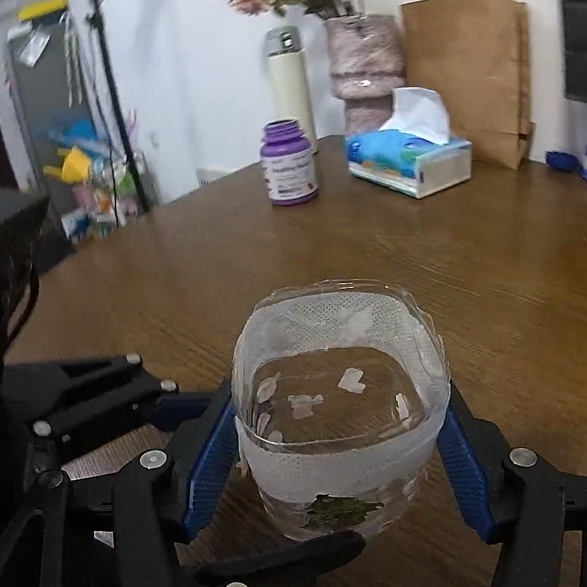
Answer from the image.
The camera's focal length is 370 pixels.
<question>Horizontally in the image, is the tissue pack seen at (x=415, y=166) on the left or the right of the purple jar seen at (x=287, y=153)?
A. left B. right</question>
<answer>B</answer>
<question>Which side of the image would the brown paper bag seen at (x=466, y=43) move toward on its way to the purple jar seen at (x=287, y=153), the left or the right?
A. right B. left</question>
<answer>B</answer>
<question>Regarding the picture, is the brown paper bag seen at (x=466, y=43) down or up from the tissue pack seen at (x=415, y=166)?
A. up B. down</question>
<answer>A</answer>
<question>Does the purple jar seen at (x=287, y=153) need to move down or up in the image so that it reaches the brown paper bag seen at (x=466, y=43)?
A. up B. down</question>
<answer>A</answer>
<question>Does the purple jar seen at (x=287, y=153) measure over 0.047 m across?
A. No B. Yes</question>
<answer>B</answer>
